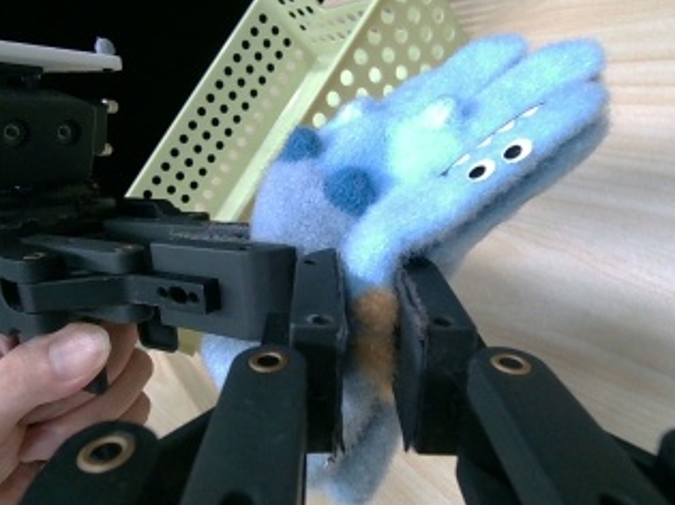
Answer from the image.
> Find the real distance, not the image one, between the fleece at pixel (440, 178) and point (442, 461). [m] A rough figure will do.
0.15m
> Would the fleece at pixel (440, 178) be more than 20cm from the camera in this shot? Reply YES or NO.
NO
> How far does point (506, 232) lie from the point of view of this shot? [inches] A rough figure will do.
9in
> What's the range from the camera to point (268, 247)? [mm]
97mm
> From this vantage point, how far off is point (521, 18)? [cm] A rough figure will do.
30cm
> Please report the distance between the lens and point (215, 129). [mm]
426mm
